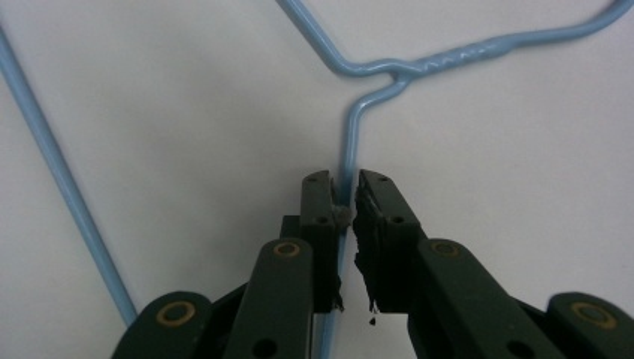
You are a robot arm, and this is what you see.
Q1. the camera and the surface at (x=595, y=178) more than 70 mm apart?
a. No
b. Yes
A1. b

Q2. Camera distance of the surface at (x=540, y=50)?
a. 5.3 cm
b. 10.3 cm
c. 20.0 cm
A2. b

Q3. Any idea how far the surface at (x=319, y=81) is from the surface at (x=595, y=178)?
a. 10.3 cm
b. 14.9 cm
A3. a

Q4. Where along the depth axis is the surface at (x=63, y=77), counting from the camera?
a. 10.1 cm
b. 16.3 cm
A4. a

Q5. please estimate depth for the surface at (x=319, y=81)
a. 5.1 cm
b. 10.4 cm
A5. b

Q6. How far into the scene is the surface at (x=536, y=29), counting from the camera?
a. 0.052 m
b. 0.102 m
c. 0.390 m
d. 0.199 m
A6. b

